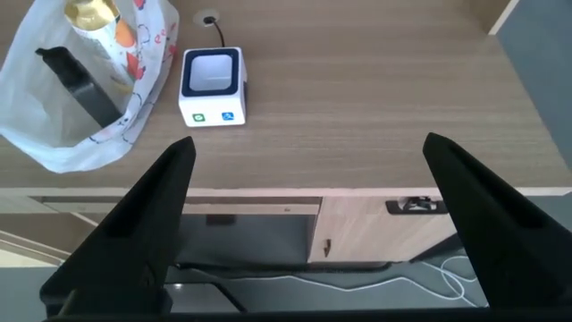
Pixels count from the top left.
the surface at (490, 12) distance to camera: 22.9 inches
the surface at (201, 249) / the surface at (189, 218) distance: 5.4 inches
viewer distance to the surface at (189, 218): 45.3 inches
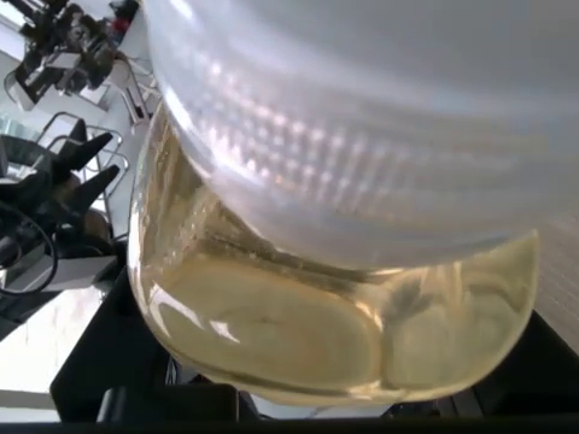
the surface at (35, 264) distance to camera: 19.4 inches
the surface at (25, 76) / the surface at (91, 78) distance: 12.6 inches
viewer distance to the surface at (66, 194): 19.0 inches
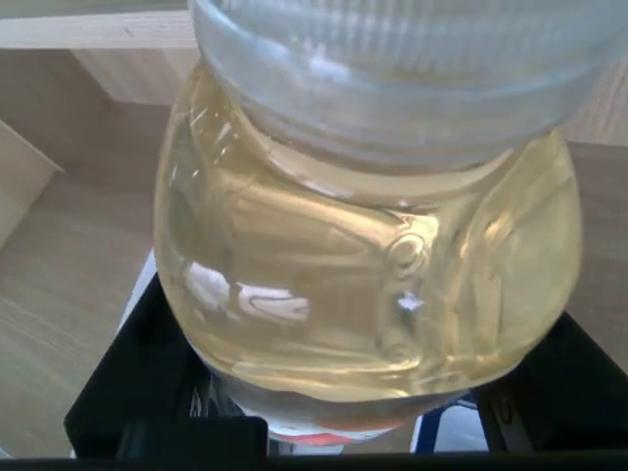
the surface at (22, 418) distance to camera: 17.3 inches
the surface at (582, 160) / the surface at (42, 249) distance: 25.9 inches
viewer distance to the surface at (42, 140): 23.1 inches
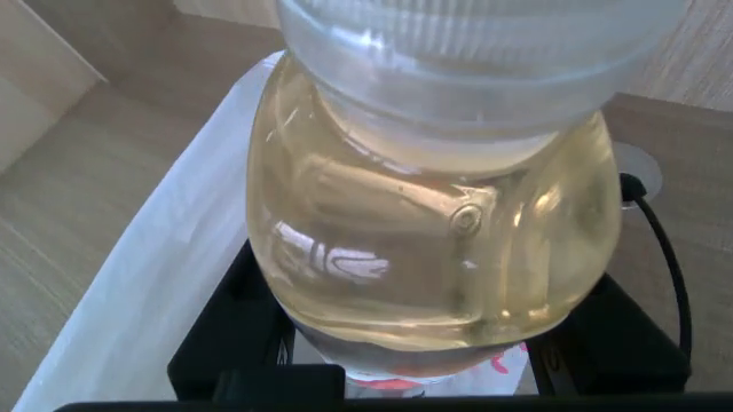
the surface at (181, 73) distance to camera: 18.9 inches
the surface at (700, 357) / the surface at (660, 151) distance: 5.9 inches
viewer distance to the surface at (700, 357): 8.3 inches
